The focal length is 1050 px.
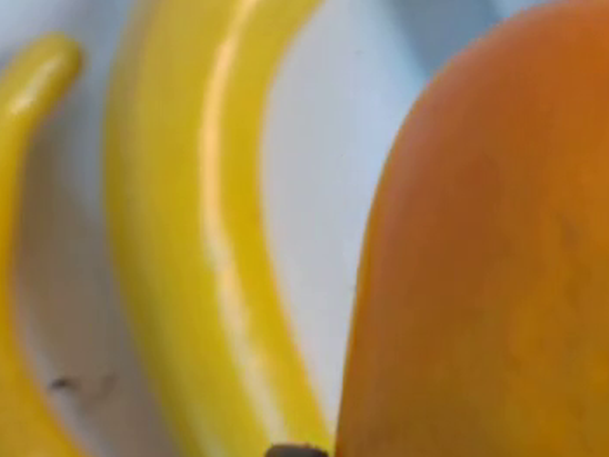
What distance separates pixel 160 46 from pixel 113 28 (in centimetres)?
4.1

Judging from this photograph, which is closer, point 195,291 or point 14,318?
point 195,291

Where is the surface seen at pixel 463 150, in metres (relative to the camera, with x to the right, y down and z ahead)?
(0.014, -0.007, 0.097)

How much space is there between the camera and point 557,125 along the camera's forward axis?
0.092 meters

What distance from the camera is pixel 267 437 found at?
0.717 ft

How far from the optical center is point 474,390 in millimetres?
87

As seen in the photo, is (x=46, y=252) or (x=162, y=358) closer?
(x=162, y=358)

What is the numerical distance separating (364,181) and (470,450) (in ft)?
0.582

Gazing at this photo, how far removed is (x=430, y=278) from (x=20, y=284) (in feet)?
0.600

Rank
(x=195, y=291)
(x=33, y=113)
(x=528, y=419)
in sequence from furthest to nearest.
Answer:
1. (x=33, y=113)
2. (x=195, y=291)
3. (x=528, y=419)

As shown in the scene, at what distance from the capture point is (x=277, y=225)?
0.259 metres

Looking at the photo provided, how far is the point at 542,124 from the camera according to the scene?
9.2 cm

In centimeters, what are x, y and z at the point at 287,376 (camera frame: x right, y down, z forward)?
(-0.3, 3.2, 22.5)

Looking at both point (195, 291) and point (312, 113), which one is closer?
point (195, 291)

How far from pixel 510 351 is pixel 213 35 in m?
0.154

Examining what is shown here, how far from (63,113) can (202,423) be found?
9.0cm

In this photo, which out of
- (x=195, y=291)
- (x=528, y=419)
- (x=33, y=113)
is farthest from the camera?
(x=33, y=113)

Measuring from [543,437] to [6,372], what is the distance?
0.168 meters

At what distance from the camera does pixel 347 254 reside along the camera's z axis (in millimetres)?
260

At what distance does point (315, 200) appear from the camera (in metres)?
0.260

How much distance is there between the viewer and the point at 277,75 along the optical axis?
0.260 meters

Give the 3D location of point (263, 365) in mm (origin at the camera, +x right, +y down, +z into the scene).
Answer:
(-9, 29, 221)

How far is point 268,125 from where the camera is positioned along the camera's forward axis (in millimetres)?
260
